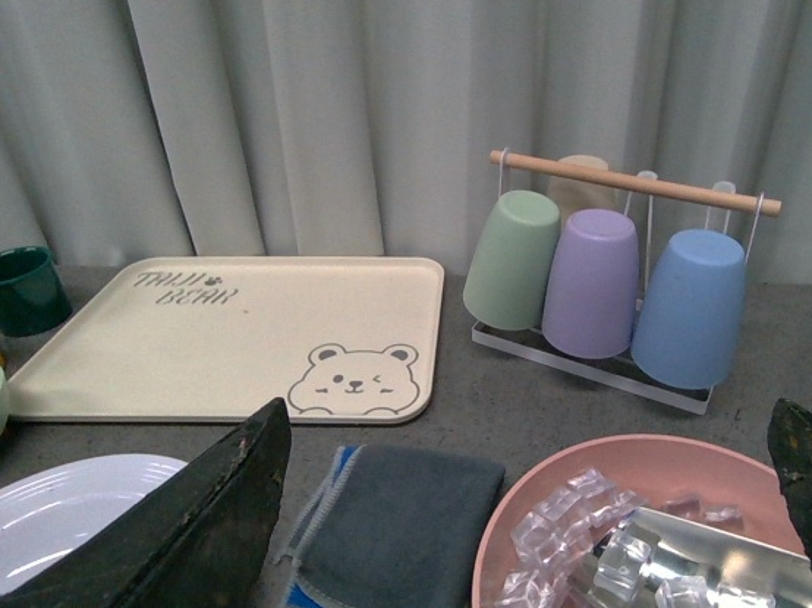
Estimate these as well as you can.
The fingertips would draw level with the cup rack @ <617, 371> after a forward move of 335 mm.
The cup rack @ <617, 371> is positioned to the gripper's right.
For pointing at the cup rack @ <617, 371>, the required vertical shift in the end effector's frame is down.
